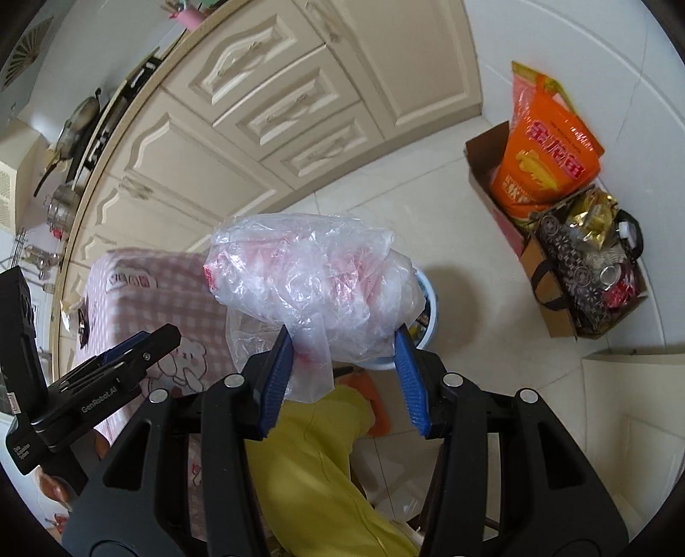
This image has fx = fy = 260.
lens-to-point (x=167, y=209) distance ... 88.4 cm
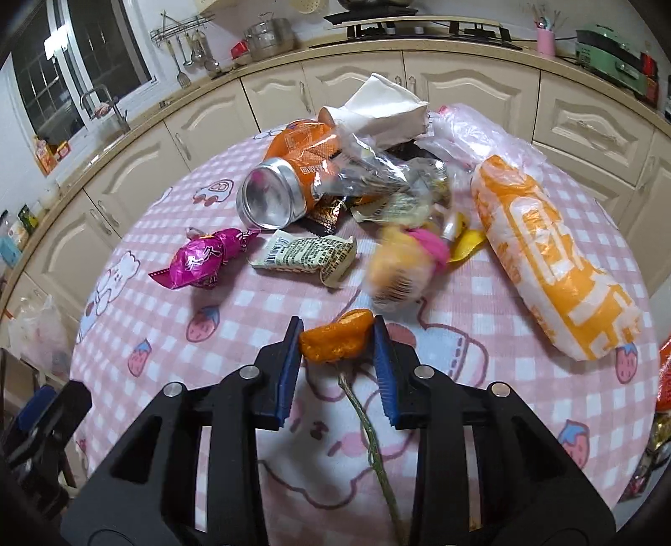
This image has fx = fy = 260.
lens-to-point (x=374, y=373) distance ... 11.5 cm
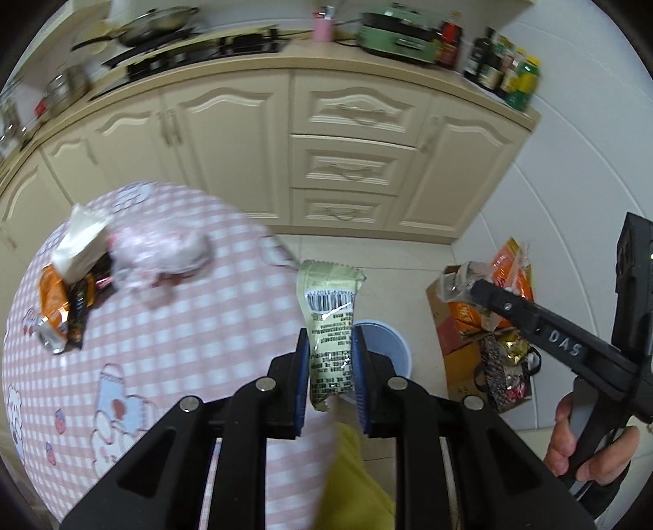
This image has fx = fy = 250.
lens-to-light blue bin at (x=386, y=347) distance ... 77.0 cm
